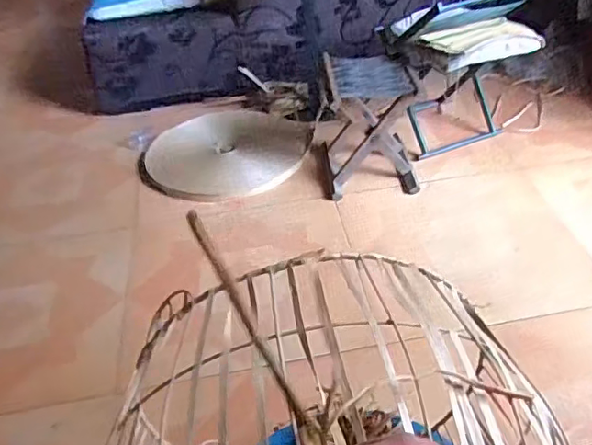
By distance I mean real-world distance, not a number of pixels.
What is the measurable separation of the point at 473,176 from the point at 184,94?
3.551ft

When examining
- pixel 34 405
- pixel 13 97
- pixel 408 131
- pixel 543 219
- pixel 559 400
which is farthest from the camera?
pixel 13 97

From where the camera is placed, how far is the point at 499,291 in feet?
4.530

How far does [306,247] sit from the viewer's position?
149.5 cm

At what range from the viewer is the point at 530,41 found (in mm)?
1539

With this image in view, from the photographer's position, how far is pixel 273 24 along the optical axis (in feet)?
6.681

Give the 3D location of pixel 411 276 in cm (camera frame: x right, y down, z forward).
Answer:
(13.3, 6.2, 62.4)

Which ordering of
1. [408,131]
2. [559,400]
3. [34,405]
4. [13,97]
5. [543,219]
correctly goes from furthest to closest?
[13,97], [408,131], [543,219], [34,405], [559,400]

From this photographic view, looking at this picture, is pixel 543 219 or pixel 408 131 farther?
pixel 408 131

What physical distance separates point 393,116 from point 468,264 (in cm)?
46.0

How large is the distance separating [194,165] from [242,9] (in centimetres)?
60.6

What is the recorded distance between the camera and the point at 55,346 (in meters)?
1.341

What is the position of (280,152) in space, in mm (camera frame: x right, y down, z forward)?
(-45, -221, 1841)

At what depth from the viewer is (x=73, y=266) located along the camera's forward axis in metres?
1.489

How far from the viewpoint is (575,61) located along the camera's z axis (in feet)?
6.713

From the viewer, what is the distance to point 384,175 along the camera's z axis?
1689mm

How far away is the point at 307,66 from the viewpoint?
2021 mm

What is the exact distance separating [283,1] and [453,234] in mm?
1032

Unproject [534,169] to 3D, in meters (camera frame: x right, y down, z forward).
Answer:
(0.781, -0.170, 1.792)

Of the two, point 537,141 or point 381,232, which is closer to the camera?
point 381,232

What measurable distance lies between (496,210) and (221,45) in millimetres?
1131

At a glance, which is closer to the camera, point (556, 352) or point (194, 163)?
point (556, 352)

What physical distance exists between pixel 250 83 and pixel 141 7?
1.425 ft
